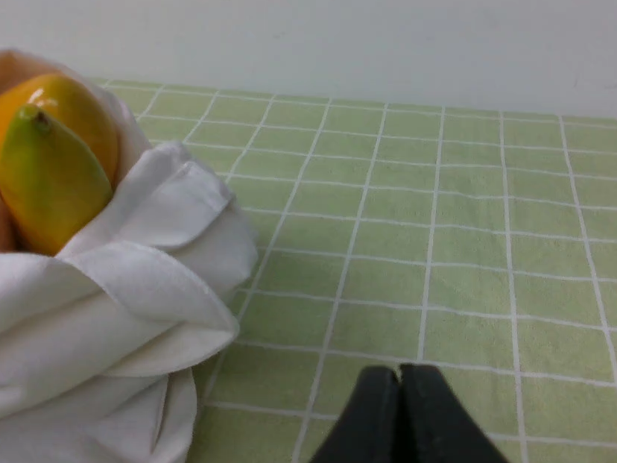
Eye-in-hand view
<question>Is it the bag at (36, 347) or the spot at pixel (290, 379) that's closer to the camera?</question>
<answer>Going with the bag at (36, 347).</answer>
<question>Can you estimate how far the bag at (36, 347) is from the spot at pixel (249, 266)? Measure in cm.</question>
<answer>Looks like 9.2 cm.</answer>
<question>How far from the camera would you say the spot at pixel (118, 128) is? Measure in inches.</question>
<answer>Roughly 11.8 in.</answer>
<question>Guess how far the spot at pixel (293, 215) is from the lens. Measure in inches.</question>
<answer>About 18.3 in.</answer>
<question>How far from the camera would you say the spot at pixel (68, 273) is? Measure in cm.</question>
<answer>I'd estimate 20.8 cm.</answer>
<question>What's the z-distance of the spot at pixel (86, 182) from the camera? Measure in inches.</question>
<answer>It's about 9.9 in away.</answer>
